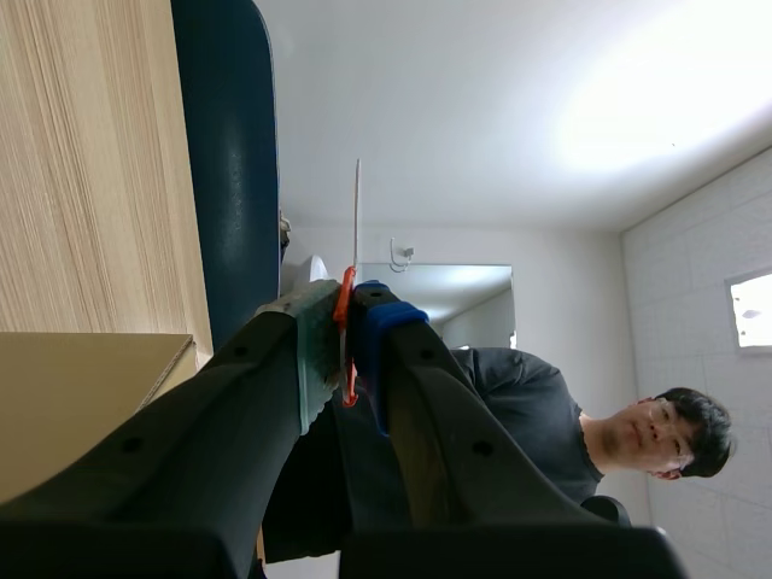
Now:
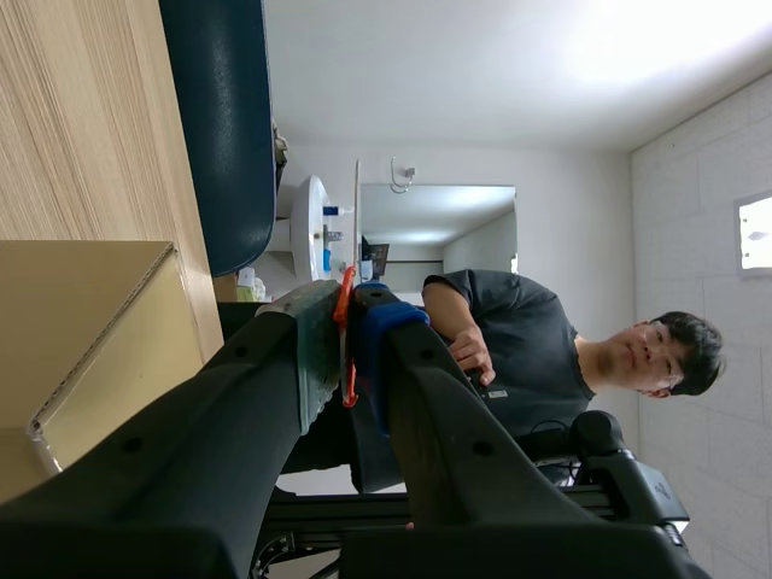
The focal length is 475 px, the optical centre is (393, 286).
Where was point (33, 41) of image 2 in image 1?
[77, 153]
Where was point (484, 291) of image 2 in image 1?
[487, 369]
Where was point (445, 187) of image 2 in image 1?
[443, 266]
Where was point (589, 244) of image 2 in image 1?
[586, 322]
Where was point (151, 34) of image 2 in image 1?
[175, 138]
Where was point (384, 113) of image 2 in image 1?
[384, 197]
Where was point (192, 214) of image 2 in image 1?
[200, 297]
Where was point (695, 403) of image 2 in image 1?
[707, 487]
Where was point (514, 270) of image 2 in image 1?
[514, 347]
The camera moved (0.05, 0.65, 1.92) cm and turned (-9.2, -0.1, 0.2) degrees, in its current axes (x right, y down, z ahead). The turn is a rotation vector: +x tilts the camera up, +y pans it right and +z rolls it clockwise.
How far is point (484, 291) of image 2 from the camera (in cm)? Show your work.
Match in image 1: (487, 369)
Lens distortion: small
Corrected for the turn = (487, 369) rotated by (9.2, 0.1, -0.2) degrees = (487, 292)
Shift in x = 487 − 484 = 3 px, too small to triangulate
Depth by eye ≈ 110.1 cm
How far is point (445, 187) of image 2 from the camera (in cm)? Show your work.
Match in image 1: (443, 266)
Lens distortion: small
Corrected for the turn = (443, 266) rotated by (9.2, 0.1, -0.2) degrees = (445, 188)
Shift in y = 188 − 187 = 1 px, too small to triangulate
Depth by eye ≈ 275.4 cm
